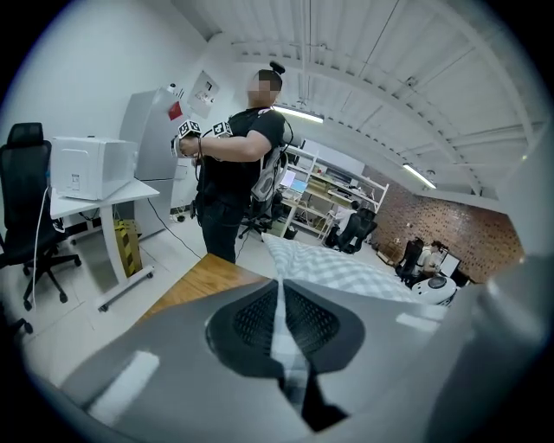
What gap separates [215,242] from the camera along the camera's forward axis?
0.683m

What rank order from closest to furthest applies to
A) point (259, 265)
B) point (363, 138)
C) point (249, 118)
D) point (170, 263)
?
1. point (249, 118)
2. point (170, 263)
3. point (259, 265)
4. point (363, 138)

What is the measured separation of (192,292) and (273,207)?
166.1 cm

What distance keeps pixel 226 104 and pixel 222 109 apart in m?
0.141

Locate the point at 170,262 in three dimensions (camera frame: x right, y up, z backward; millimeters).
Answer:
(-971, -417, -943)

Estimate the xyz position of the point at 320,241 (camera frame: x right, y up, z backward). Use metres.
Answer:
(0.892, -0.570, -2.801)

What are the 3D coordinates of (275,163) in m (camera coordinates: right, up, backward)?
(-0.024, 0.292, -0.700)

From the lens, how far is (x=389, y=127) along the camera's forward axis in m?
1.875

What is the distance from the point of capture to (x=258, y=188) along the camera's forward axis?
0.714 m

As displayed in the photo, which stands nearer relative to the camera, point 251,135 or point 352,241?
point 251,135

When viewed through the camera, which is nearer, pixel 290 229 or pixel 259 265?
pixel 259 265

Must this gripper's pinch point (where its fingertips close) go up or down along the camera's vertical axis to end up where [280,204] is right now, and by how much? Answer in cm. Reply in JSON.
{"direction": "up", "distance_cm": 22.0}

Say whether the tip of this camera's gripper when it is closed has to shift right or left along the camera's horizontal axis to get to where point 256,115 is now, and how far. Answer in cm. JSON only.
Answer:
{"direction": "left", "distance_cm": 12.3}

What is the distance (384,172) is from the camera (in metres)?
3.146

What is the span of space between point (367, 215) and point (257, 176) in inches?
74.64

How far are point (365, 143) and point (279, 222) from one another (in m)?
2.875

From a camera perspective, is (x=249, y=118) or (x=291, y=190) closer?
(x=249, y=118)

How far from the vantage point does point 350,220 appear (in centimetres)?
192.8

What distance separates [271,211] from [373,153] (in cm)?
323.5

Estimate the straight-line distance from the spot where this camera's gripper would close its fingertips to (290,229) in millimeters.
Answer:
2101

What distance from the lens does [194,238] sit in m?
1.402

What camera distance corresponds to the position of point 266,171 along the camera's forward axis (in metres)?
0.687

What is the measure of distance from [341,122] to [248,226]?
310.0cm

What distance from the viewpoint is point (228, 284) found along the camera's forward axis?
12.99 inches

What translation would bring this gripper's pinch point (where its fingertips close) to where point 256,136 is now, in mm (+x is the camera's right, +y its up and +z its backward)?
(-104, 382, -381)

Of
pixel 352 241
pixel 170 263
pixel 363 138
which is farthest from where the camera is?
pixel 363 138

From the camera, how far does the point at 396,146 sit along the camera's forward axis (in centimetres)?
229.4
